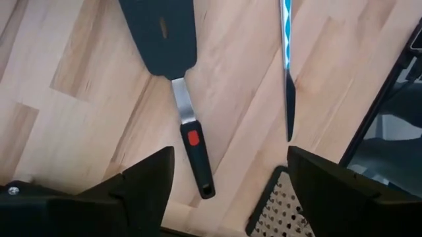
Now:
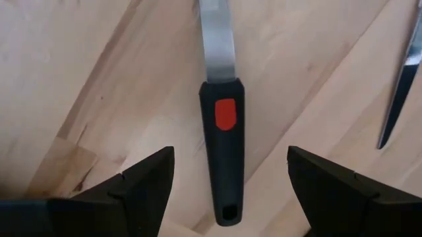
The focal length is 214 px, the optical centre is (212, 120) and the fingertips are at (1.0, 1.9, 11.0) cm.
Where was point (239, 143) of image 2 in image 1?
[203, 151]
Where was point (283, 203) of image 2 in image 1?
[240, 181]
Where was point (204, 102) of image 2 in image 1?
[182, 133]
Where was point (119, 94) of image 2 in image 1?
[140, 135]
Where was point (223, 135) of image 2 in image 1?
[194, 148]
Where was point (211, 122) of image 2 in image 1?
[187, 142]
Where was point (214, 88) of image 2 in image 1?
[186, 126]
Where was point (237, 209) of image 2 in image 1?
[211, 188]
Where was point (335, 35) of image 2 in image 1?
[246, 86]
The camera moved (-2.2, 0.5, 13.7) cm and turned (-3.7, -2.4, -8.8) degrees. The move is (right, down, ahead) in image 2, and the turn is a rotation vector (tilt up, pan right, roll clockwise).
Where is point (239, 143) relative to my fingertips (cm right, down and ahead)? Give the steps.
In image 1: (203, 151)
Lens distortion: small
Without the rotation = (203, 151) rotated by (3.7, 2.4, 8.8) degrees = (208, 136)
Disparity in x = 208 - 239 = -31 px
Pixels from centre = 208 - 212 = -4 px
Depth = (focal length * move right - pixels from centre * move ahead) / disparity = (214 * (-2.2) - (-4) * 13.7) / (-31) = (-470.8 - (-54.8)) / (-31) = -416 / (-31) = 13.4 cm
Right of the camera = (x - centre x) * depth / focal length = (239 - 212) * 13.4 / 214 = 1.7 cm
Down from the camera = (y - centre y) * depth / focal length = (143 - 120) * 13.4 / 214 = 1.4 cm
From the fingertips = (right, down, depth) - fingertips = (1.7, 1.4, 13.4) - (1.0, 1.9, 11.0) = (0.7, -0.5, 2.4) cm
If I closed now, would that point be between the fingertips? no
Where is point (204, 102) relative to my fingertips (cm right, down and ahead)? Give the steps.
In image 1: (182, 133)
Lens distortion: small, but the parallax is too slight for a reliable depth
Depth by eye ~ 12.3 cm
Right of the camera = (x - centre x) * depth / focal length = (204 - 212) * 12.3 / 214 = -0.5 cm
Down from the camera = (y - centre y) * depth / focal length = (102 - 120) * 12.3 / 214 = -1.0 cm
From the fingertips = (right, down, depth) - fingertips = (-0.5, -1.0, 12.3) - (1.0, 1.9, 11.0) = (-1.5, -2.9, 1.3) cm
If I closed now, would that point be between the fingertips? no
